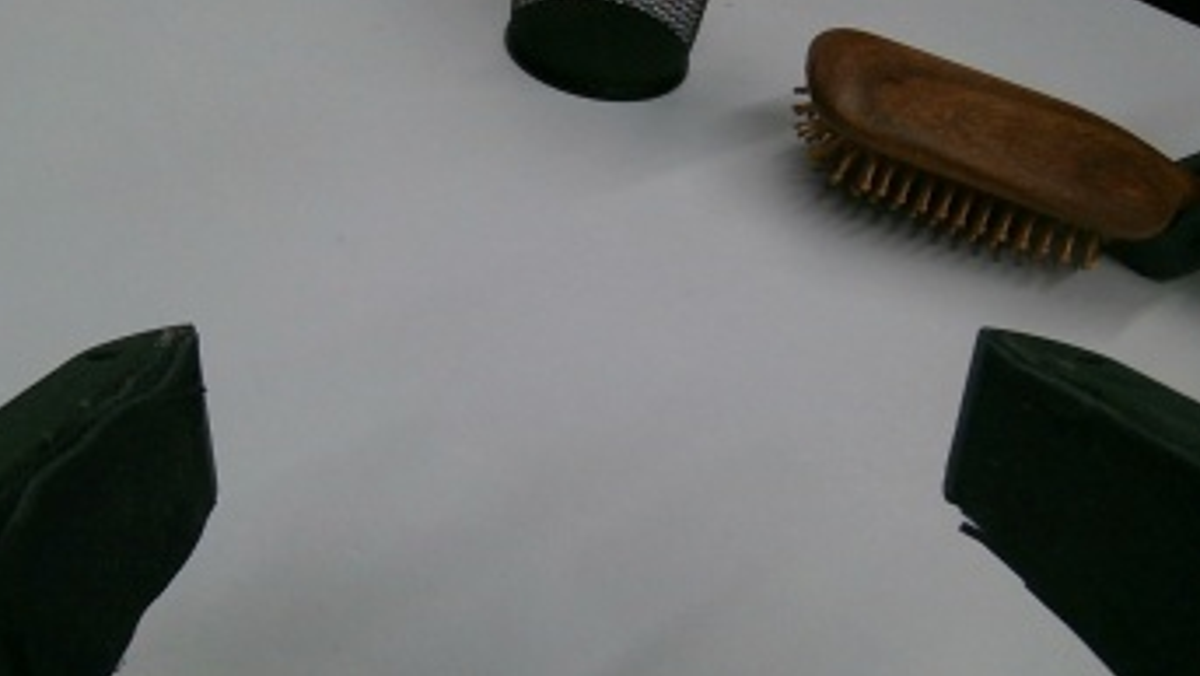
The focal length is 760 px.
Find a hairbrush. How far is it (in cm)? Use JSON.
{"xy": [949, 145], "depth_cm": 25.4}
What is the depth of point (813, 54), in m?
0.27
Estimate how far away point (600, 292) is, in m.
0.24
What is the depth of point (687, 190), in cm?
28.4
